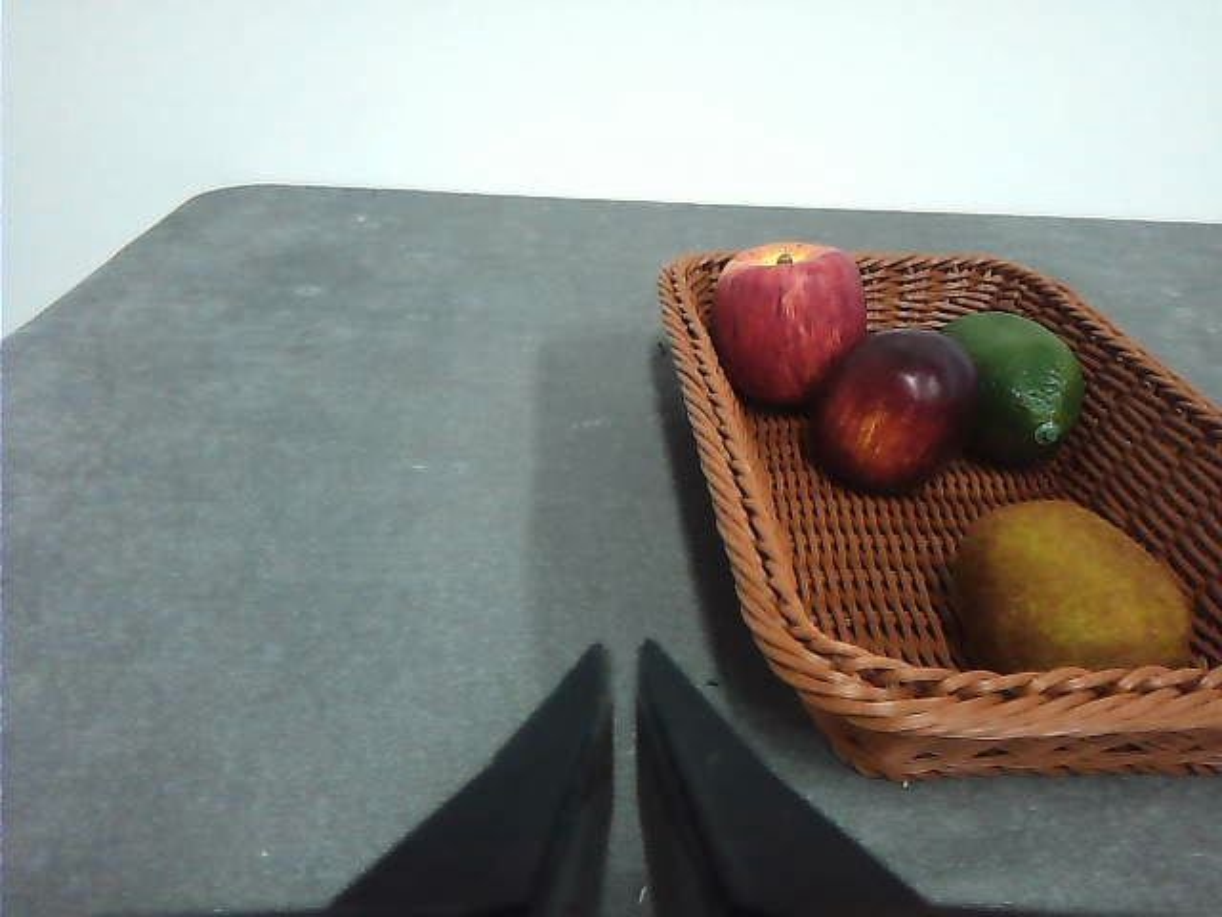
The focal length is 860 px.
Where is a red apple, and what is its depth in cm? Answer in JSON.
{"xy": [787, 316], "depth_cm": 36.5}
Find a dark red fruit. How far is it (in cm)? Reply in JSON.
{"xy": [896, 405], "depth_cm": 32.3}
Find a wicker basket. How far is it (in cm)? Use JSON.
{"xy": [869, 669], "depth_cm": 20.2}
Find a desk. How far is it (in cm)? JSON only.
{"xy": [289, 497], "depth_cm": 34.2}
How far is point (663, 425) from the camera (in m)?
0.407
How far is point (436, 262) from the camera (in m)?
0.566
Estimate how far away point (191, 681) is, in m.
0.263
